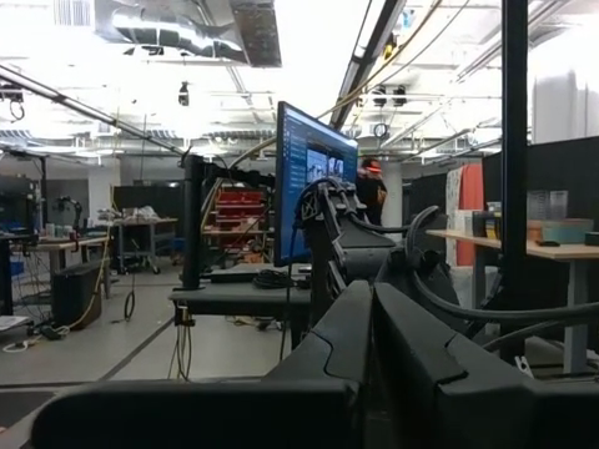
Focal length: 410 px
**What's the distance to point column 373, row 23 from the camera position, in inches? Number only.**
103.2

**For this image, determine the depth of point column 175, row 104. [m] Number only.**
5.260

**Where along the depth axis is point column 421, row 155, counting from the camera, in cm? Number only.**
507.1

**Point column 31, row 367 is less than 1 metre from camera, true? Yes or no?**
no

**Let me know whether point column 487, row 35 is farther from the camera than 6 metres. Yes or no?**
no

